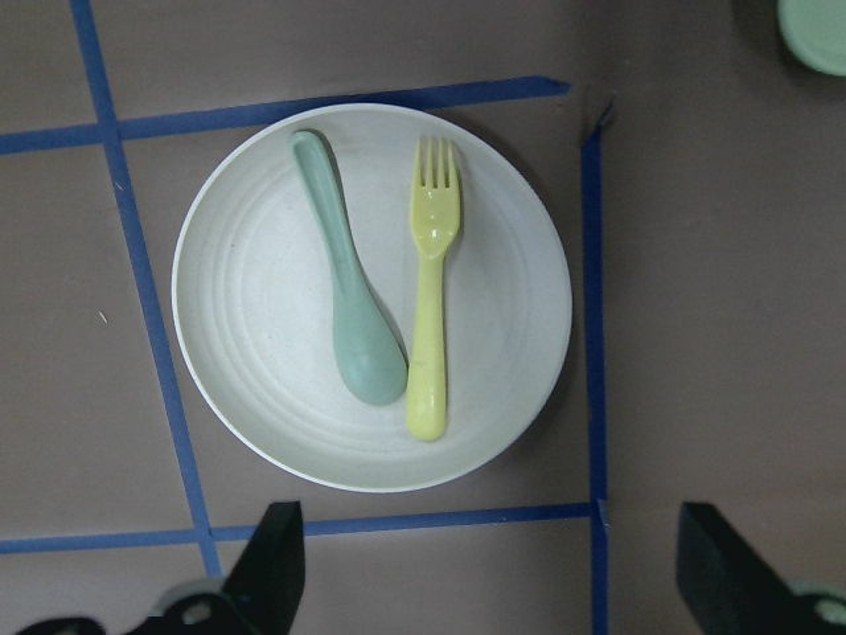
Ignore everything else; how wide is the plate near x=251, y=285 in cm? Digits only.
20.4
How far from the camera would you say the fork is in cm? Digits only.
30.3
From this vantage point, how far off is the plate near x=251, y=285 in cm? Digits only.
32.6
Could you work out the distance between the fork near x=436, y=188 and the plate near x=251, y=285 in cm? Digits only.
11.1
